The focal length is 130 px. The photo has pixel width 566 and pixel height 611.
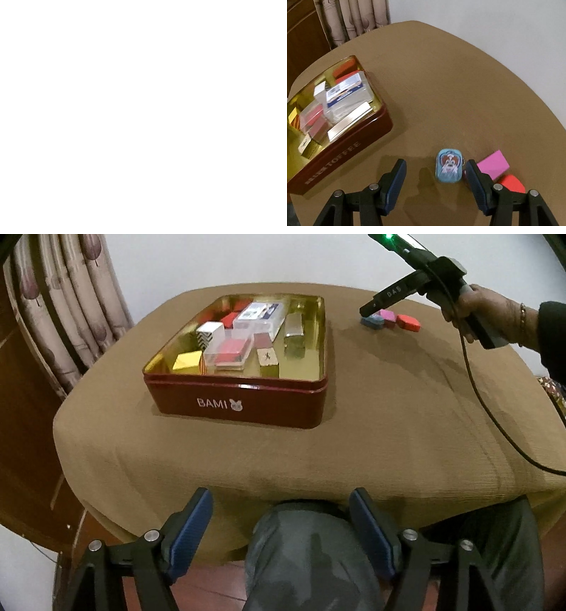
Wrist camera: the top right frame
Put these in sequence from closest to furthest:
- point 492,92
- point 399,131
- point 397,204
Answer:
point 397,204, point 399,131, point 492,92

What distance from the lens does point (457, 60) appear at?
0.922ft

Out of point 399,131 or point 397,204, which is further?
point 399,131

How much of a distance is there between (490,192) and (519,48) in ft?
1.041

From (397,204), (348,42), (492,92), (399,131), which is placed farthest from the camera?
(348,42)

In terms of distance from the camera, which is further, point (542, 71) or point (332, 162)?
point (542, 71)

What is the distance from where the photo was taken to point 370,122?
150mm

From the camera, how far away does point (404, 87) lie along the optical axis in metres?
0.236

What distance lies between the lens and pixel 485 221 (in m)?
0.114

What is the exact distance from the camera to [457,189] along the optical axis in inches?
5.64

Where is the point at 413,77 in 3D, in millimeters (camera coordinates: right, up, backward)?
(-27, 70, -251)

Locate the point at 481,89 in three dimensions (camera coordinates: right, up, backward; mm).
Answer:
(106, 46, -232)

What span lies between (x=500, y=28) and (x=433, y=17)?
0.268m

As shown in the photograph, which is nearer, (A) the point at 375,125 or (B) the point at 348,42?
(A) the point at 375,125

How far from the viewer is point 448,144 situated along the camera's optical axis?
0.178 meters

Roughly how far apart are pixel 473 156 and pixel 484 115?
74 mm

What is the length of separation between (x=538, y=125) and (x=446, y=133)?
196mm

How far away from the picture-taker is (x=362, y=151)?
6.83 inches

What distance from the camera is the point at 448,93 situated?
22.7 cm

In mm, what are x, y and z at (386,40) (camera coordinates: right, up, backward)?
(-131, 229, -352)

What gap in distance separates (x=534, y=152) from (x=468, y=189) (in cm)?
13.8

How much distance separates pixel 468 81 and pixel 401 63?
6.02 inches

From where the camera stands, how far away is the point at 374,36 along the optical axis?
1.263 ft
